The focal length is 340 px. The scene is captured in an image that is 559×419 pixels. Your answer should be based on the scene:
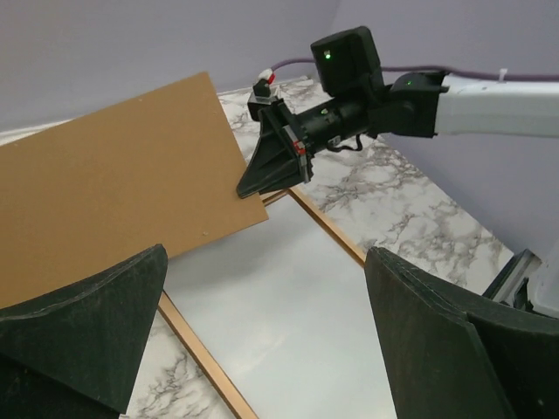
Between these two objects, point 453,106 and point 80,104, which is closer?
point 453,106

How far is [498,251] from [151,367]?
0.744m

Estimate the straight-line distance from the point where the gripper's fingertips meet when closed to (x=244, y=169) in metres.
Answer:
0.291

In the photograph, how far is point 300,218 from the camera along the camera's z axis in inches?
25.65

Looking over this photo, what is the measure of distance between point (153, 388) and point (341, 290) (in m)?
0.316

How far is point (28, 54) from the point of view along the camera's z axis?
0.522m

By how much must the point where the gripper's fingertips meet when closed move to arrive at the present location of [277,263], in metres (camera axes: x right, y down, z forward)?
(-0.001, 0.064, 0.425)

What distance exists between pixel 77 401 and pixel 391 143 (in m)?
0.939

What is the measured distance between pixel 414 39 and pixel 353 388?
76.0cm

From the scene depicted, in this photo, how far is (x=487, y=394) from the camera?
6.6 cm

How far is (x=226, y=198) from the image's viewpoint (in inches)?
16.47

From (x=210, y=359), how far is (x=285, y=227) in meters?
0.270

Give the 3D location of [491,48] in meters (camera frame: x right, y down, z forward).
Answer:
(0.430, -0.339, 0.694)

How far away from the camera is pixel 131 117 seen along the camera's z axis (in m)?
0.426

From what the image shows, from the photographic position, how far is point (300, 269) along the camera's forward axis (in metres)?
0.580

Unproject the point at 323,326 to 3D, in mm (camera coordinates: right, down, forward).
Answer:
(64, 174, 526)

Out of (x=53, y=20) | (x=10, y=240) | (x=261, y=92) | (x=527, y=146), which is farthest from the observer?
(x=527, y=146)

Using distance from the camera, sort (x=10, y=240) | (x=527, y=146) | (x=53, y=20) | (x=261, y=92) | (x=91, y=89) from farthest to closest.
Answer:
(x=527, y=146) → (x=91, y=89) → (x=53, y=20) → (x=261, y=92) → (x=10, y=240)

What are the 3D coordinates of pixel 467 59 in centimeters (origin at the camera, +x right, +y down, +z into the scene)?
(40.2, -33.3, 73.2)

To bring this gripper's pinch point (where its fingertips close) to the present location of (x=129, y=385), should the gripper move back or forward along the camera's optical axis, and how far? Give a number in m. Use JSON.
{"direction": "back", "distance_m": 0.037}

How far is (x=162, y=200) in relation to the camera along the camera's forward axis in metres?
0.413

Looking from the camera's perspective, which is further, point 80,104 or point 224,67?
point 224,67

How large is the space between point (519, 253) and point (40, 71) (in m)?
1.024

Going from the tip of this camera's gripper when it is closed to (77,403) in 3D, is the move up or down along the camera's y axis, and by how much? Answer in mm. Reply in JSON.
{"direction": "down", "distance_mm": 28}

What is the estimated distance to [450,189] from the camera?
86.1cm

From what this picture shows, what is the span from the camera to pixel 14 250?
394 mm

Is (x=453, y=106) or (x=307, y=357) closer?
(x=453, y=106)
